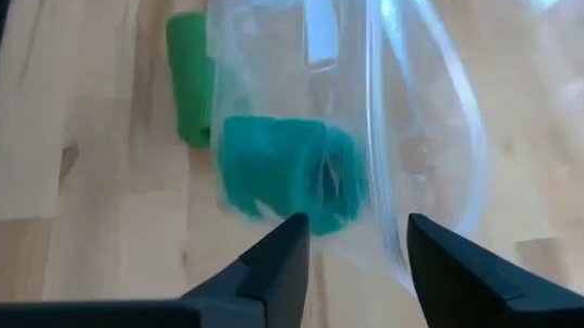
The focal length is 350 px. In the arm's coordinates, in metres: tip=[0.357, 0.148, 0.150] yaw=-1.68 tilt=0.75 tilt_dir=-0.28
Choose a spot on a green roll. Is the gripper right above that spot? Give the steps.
Green roll: pixel (192, 63)
Spot straight below the gripper: (306, 272)
Offset right in the image: about -0.094 m
Offset up in the image: about 0.145 m
Image right, in the arm's axes = (cos(yaw), sin(yaw)) = (cos(-1.68), sin(-1.68)) = (-0.109, -0.994)
Image up, in the arm's axes = (-sin(yaw), cos(yaw)) = (0.994, -0.109)
Move = offset right * image right + offset up * image up = -0.094 * (-0.109, -0.994) + 0.145 * (0.994, -0.109) = (0.154, 0.078) m
New position = tip + move = (0.357, 0.148) + (0.154, 0.078) = (0.511, 0.226) m
Distance to move = sqrt(0.154^2 + 0.078^2) = 0.173 m
Lined up (within 0.02 m)? 0.173 >= 0.02, so no
